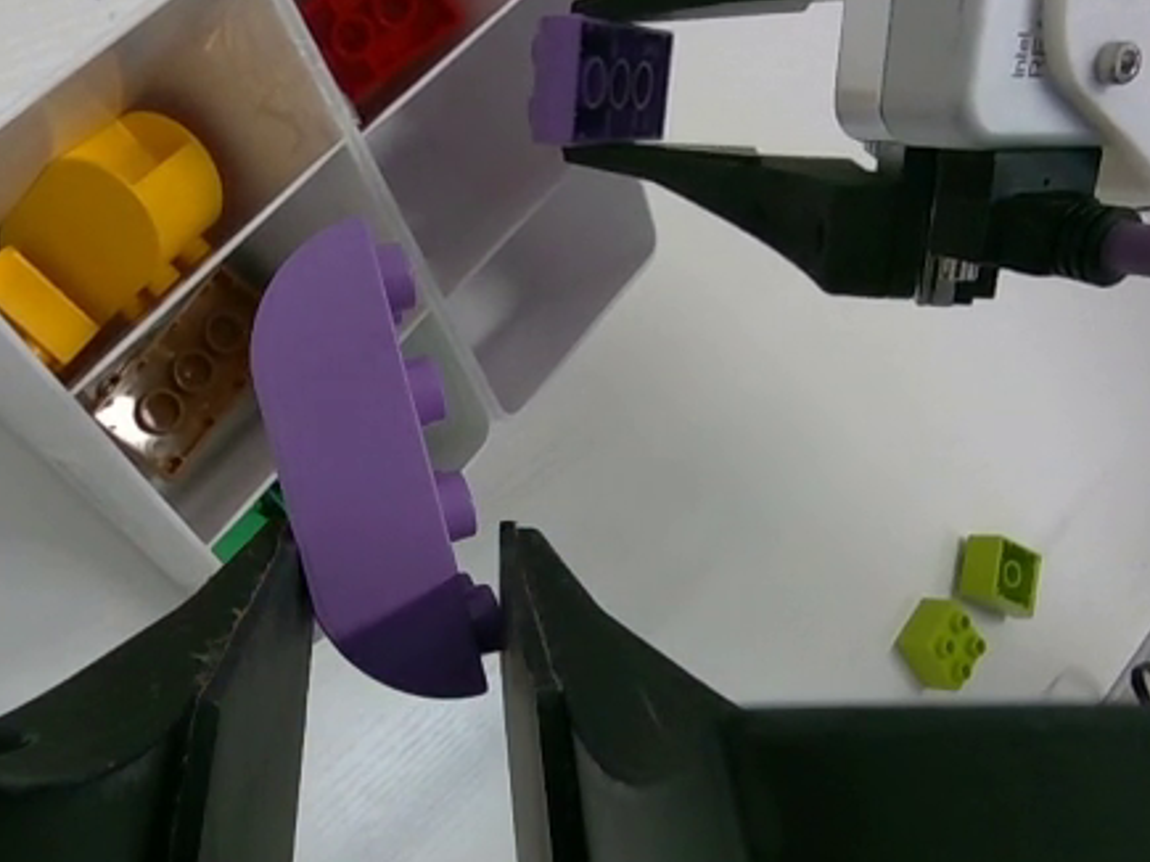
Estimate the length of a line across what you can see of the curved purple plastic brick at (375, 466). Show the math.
Real size ≈ 1.8 cm
Edge pixels: (283, 491), (429, 453)
Size in the image = √((429 - 283)² + (491 - 453)²) = 151 px
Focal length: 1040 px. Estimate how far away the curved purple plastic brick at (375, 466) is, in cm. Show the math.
Depth = focal length × real size / size in the image = 1040 × 1.8 / 151 = 12.4 cm
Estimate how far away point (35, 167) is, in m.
0.257
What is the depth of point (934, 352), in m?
0.538
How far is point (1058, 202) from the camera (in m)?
0.188
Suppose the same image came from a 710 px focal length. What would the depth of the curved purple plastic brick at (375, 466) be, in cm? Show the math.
Depth = focal length × real size / size in the image = 710 × 1.8 / 151 = 8.5 cm
